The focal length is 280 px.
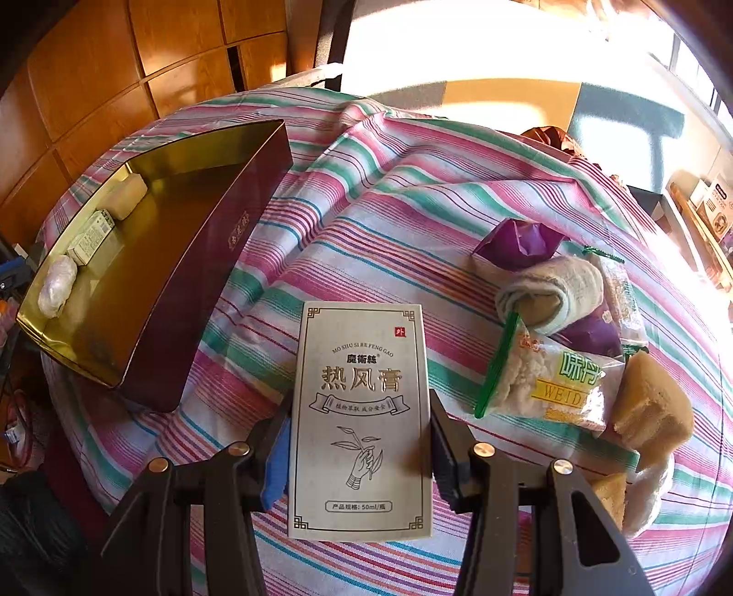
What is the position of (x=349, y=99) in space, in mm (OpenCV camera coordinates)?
(-18, -369, 364)

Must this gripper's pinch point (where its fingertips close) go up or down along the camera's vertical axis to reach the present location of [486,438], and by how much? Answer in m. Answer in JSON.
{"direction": "down", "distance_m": 0.030}

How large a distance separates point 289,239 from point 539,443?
0.223 meters

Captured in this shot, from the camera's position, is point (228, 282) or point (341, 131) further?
point (341, 131)

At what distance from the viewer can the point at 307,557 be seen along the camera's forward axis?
10.5cm

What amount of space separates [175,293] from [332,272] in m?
0.102

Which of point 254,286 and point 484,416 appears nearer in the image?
point 484,416

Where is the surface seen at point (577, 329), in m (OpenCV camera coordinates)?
(0.144, 0.006, 0.146)

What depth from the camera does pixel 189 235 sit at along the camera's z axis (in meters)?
0.220

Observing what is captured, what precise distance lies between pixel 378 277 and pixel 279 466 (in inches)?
5.43

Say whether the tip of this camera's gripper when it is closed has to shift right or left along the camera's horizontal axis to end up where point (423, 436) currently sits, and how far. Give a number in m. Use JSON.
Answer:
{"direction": "right", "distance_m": 0.022}

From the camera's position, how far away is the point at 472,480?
0.218 ft

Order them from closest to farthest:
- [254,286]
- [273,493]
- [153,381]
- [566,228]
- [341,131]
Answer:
1. [273,493]
2. [153,381]
3. [254,286]
4. [566,228]
5. [341,131]

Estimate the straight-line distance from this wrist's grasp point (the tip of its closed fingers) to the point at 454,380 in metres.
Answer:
0.060

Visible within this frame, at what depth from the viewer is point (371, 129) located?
283mm

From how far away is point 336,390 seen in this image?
103 mm

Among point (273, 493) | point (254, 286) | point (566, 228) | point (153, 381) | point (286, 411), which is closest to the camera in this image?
point (273, 493)

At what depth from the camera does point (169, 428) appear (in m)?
0.135

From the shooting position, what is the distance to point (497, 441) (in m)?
0.138

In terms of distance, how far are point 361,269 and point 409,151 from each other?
0.205 metres

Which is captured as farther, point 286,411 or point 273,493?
point 286,411

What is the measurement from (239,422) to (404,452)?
9.4 cm

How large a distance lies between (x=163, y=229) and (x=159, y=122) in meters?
0.643

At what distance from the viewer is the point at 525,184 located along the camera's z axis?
231 mm

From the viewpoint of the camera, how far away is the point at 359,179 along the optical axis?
248mm

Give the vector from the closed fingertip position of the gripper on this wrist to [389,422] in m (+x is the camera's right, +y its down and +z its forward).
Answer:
(0.009, 0.000, -0.032)

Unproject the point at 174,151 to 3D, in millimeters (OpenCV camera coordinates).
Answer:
(-239, -217, 255)
